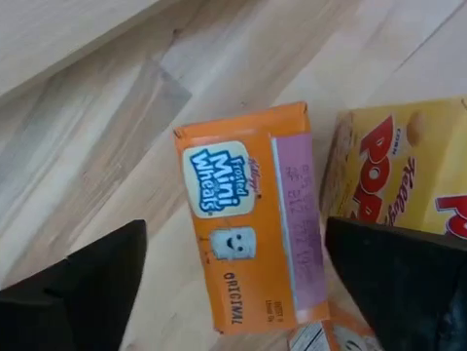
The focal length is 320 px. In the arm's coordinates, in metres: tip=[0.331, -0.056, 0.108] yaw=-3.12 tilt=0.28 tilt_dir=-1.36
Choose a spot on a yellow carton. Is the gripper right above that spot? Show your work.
Yellow carton: pixel (418, 174)
Spot straight below the gripper: (235, 233)
Offset right in the image ≈ 0.060 m
Offset up in the image ≈ 0.021 m
Image right, in the arm's axes = (cos(yaw), sin(yaw)) = (cos(-3.12), sin(-3.12)) = (-1.000, -0.022)
Image up, in the arm's axes = (-sin(yaw), cos(yaw)) = (0.022, -1.000)
Move = offset right · image right + offset up · image up = 0.060 · (-1.000, -0.022) + 0.021 · (0.022, -1.000) = (-0.060, -0.022) m
Target = tip + move = (0.331, -0.056) + (-0.060, -0.022) = (0.271, -0.078) m
Length of the move = √((-0.060)² + (-0.022)²) = 0.064 m
Lined up (within 0.02 m)? 0.064 ≥ 0.02, so no
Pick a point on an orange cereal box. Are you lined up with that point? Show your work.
Orange cereal box: pixel (245, 154)
Spot straight below the gripper: (235, 233)
Offset right in the image ≈ 0.003 m
Offset up in the image ≈ 0.028 m
Image right, in the arm's axes = (cos(yaw), sin(yaw)) = (cos(-3.12), sin(-3.12)) = (-1.000, -0.022)
Image up, in the arm's axes = (-sin(yaw), cos(yaw)) = (0.022, -1.000)
Move = offset right · image right + offset up · image up = 0.003 · (-1.000, -0.022) + 0.028 · (0.022, -1.000) = (-0.002, -0.028) m
Target = tip + move = (0.331, -0.056) + (-0.002, -0.028) = (0.329, -0.084) m
Length of the move = √((-0.002)² + (-0.028)²) = 0.028 m
Lined up (within 0.02 m)? 0.028 ≥ 0.02, so no
